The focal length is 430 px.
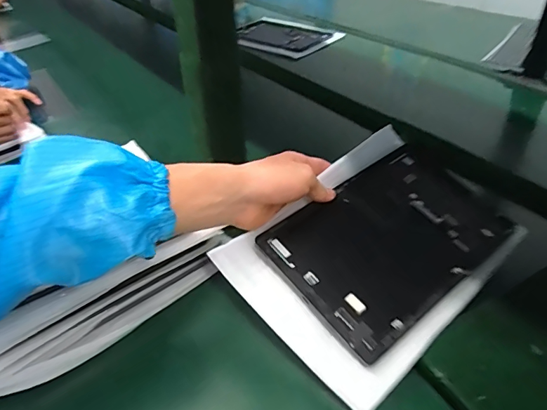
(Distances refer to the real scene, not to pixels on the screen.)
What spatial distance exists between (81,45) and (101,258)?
1.047 metres

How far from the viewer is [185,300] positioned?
43.6 cm

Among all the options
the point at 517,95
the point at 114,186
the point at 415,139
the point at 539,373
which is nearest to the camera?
the point at 114,186

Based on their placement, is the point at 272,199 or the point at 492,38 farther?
the point at 492,38

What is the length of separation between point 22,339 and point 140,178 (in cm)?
17.4

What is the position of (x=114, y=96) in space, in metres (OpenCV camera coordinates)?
(-0.457, -0.311, 1.219)

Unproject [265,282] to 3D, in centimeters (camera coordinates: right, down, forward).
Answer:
(-0.8, 7.3, 40.6)

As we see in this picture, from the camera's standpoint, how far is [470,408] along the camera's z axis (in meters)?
0.336

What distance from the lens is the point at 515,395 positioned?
1.131 ft

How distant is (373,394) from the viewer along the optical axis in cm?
34.8

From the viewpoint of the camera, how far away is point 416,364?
1.187 ft

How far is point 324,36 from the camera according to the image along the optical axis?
3.607 ft

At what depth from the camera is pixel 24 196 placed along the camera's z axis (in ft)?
0.922

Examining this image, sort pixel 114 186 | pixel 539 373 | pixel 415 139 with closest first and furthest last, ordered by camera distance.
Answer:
pixel 114 186 < pixel 539 373 < pixel 415 139

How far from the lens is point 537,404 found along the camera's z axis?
0.339 m

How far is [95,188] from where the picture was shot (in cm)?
29.9

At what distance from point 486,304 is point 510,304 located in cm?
2.4

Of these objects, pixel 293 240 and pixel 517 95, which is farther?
pixel 517 95

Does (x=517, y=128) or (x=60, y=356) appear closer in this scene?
(x=60, y=356)

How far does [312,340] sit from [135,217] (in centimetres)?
18.3

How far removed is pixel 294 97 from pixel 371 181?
1.337 ft

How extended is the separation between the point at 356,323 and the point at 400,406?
71 mm

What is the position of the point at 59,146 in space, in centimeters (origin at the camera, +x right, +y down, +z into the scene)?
(-15.4, -4.2, 30.5)
